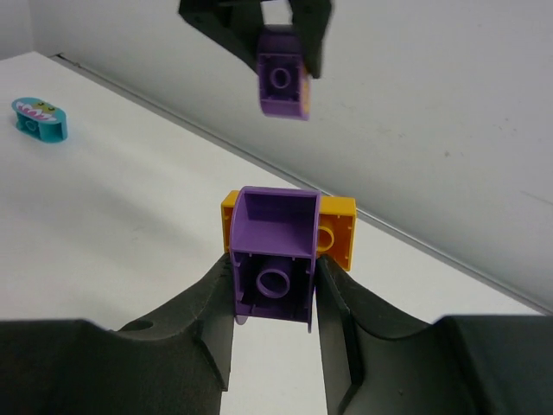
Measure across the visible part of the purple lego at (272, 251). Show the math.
Actual size ≈ 5.2 cm
Edge pixels: (267, 317), (277, 188)
Apparent size = √((277 − 267)² + (317 − 188)²) = 129 px
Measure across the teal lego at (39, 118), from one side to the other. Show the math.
Actual size ≈ 4.9 cm
Edge pixels: (31, 136), (47, 103)
Apparent size = √((47 − 31)² + (136 − 103)²) = 37 px
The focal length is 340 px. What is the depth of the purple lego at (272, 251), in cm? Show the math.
Distance = focal length × actual size ÷ apparent size = 340 × 5.2 ÷ 129 = 13.7 cm
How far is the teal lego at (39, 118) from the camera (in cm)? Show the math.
Distance = focal length × actual size ÷ apparent size = 340 × 4.9 ÷ 37 = 45.0 cm
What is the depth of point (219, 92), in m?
0.588
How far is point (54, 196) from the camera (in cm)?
39.1
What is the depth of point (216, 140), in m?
0.602
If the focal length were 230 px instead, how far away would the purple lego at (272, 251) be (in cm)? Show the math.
Distance = focal length × actual size ÷ apparent size = 230 × 5.2 ÷ 129 = 9.3 cm
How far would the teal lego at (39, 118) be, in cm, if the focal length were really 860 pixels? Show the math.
Distance = focal length × actual size ÷ apparent size = 860 × 4.9 ÷ 37 = 113.9 cm
